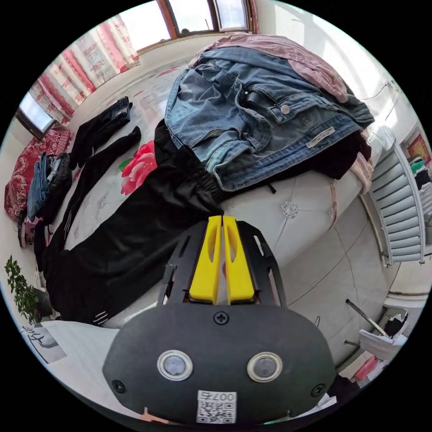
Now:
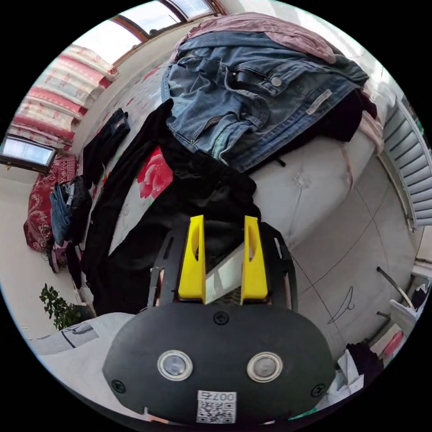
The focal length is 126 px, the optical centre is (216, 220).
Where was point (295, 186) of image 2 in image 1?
[281, 215]
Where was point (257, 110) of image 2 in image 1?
[259, 133]
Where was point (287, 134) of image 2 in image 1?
[283, 162]
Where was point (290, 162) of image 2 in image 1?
[281, 190]
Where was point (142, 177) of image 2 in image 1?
[128, 173]
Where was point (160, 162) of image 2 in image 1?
[150, 161]
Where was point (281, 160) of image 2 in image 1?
[272, 187]
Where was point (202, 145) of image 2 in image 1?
[198, 154]
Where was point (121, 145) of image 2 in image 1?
[116, 133]
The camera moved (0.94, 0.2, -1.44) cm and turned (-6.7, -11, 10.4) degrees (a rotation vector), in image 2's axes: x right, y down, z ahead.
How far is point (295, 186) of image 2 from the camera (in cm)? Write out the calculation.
Same point in image 1: (281, 215)
Lens distortion: too large to triangulate
Depth by eye ≈ 20.4 cm
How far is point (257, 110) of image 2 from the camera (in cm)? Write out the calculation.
Same point in image 1: (259, 133)
Lens distortion: too large to triangulate
Depth by eye ≈ 19.6 cm
